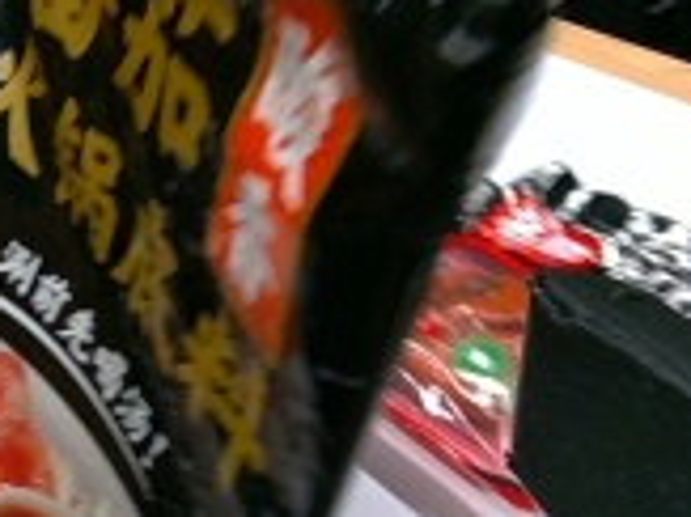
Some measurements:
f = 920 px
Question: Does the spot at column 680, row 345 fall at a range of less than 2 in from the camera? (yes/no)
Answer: no

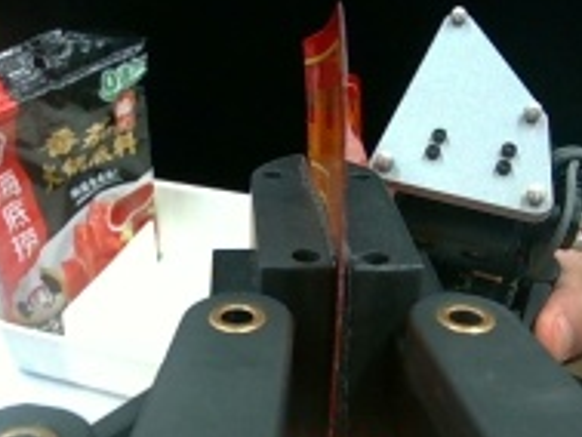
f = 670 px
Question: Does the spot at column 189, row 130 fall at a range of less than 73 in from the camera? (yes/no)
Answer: yes

